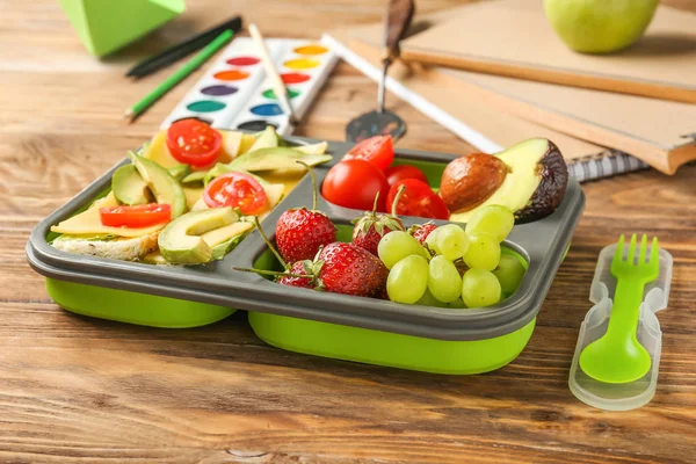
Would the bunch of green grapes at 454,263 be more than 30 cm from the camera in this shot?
Yes.
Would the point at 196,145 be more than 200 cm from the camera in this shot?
No.
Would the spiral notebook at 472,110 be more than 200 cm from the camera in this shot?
No.
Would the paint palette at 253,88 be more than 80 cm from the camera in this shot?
Yes.
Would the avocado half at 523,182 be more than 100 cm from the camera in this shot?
No.
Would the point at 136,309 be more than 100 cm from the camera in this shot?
No.
